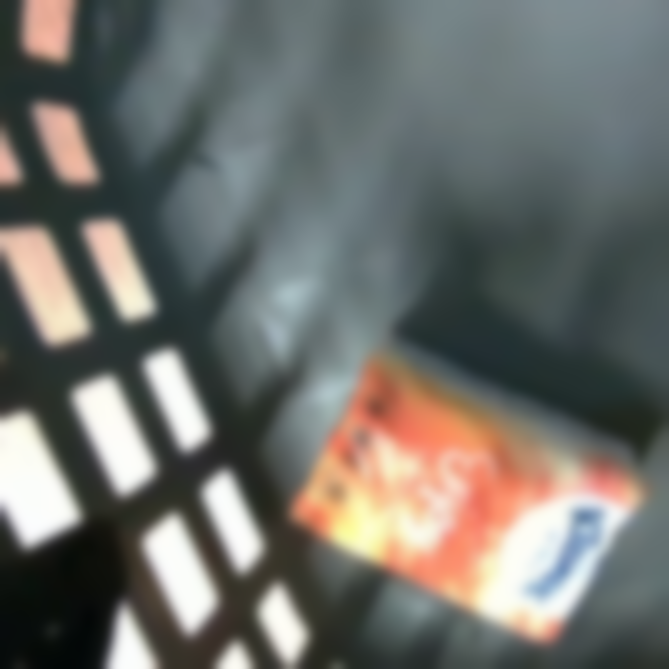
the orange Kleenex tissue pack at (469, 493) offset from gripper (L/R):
right: 1.6 cm
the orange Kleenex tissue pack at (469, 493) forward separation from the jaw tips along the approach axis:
3.9 cm
